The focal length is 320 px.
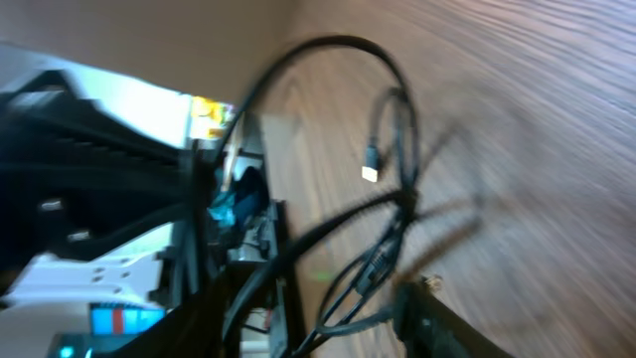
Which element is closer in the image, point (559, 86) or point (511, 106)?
point (559, 86)

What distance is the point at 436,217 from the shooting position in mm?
215

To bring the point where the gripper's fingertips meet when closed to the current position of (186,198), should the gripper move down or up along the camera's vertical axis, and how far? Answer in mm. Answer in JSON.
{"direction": "up", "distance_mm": 26}

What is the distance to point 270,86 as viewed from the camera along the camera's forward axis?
803 mm

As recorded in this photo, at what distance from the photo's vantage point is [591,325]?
12.8cm

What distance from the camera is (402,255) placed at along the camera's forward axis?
0.792 feet

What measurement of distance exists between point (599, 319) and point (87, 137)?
0.715ft

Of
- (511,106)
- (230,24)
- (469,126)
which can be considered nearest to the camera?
(511,106)

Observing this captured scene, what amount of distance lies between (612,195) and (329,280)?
26.5cm

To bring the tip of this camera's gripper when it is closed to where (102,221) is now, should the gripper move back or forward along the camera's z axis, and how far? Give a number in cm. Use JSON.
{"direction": "forward", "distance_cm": 4.2}

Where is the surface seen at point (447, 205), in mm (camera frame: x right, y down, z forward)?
(86, 18, 208)

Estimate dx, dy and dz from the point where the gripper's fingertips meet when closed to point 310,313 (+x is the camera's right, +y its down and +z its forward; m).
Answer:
(-0.005, 0.126, 0.286)

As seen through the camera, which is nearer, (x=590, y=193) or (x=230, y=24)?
(x=590, y=193)

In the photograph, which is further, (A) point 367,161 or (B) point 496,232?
(A) point 367,161

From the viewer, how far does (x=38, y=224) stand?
0.129m

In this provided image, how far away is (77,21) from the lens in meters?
0.663

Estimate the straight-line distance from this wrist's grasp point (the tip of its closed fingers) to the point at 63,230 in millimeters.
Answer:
114

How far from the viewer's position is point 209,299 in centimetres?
8.0

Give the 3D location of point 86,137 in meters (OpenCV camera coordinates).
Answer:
(-0.094, -0.017, 0.131)

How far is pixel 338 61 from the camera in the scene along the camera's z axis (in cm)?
41.5

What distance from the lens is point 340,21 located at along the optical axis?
427mm

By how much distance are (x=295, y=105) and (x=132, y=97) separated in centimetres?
212.3

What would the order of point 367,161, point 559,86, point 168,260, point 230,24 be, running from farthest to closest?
point 230,24 → point 168,260 → point 367,161 → point 559,86

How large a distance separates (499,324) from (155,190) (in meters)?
0.177

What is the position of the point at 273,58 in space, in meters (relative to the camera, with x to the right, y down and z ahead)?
(-0.099, -0.290, 0.778)

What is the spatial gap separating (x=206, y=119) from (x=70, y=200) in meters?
2.261

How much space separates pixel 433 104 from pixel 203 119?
2.231 meters
